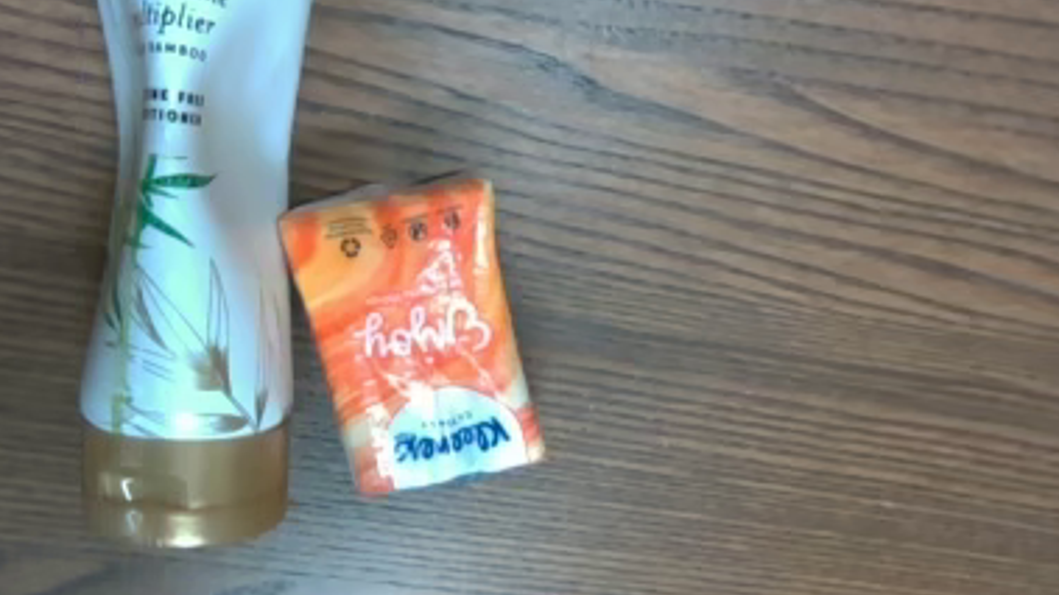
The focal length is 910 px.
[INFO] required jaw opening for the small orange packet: 0.046 meters
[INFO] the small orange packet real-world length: 0.075 meters
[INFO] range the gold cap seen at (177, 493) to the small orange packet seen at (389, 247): 0.074 meters
